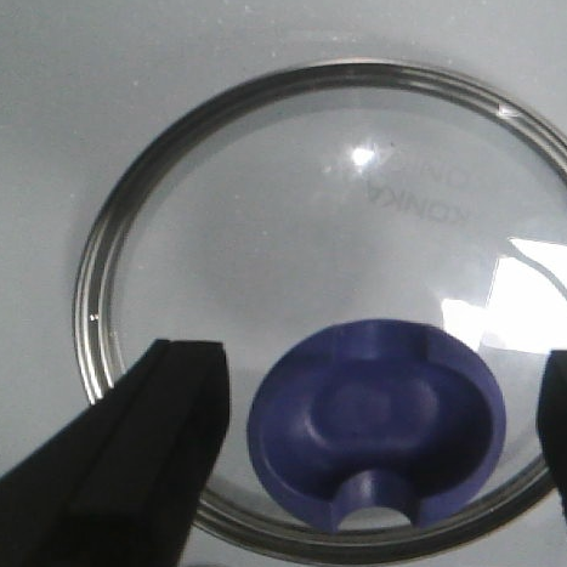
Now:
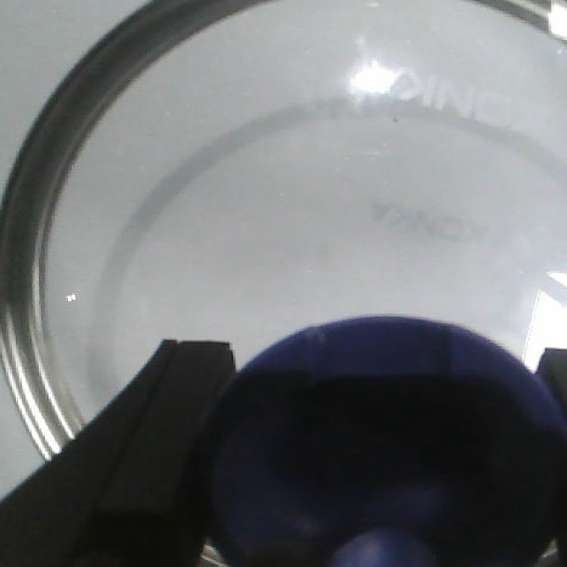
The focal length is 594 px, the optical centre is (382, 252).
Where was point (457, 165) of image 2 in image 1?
[441, 179]
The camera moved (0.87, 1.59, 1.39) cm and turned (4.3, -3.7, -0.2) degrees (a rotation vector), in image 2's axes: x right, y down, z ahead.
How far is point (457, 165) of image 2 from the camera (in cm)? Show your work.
In image 1: (441, 179)
Lens distortion: small
Corrected for the turn = (441, 179) rotated by (-4.3, 3.7, 0.2) degrees = (480, 224)
Shift in y = 224 - 165 = 59 px
Pixels from centre = 224 - 252 = -28 px
Depth = (focal length * move down - pixels from centre * move ahead) / shift = (594 * 1.59 - (-28) * 1.39) / 59 = (944.46 - (-38.92)) / 59 = 983.38 / 59 = 16.7 cm
